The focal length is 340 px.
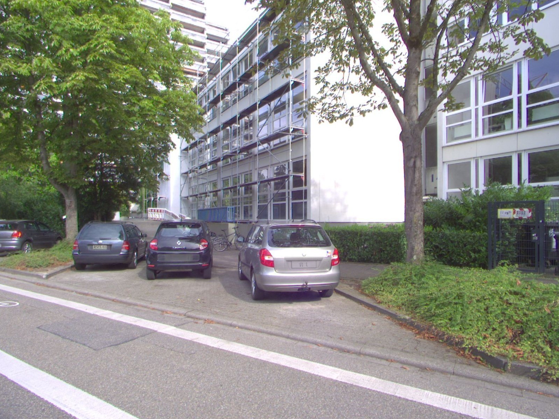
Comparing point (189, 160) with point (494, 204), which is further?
point (189, 160)

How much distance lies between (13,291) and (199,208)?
18716 mm

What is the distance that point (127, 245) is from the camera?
10.3m

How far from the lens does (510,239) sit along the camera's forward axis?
10676 millimetres

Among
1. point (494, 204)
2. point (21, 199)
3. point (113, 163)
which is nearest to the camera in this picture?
point (494, 204)

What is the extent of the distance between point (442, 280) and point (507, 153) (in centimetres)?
1203

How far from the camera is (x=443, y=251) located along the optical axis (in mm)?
10268

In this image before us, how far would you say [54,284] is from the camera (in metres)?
8.11

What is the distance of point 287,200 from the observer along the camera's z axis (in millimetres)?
17166

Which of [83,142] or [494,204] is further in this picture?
[83,142]

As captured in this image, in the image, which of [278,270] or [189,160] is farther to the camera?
[189,160]

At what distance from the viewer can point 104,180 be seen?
19.5 metres

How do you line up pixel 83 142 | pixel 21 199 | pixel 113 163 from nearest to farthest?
pixel 83 142, pixel 113 163, pixel 21 199

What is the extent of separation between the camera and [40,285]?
8.31 m

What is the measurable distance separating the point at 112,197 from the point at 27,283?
12689 mm

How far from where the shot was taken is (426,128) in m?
6.83

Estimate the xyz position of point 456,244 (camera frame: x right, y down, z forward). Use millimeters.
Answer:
(5148, 987, 9995)

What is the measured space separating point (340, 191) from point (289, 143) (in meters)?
3.49

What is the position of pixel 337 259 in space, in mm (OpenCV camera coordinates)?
(1080, 891, 6388)

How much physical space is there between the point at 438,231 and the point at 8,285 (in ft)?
38.3

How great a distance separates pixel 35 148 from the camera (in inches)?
527

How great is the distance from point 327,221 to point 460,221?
19.9 ft

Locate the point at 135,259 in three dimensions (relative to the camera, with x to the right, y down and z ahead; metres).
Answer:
(-4.50, 1.50, 10.73)
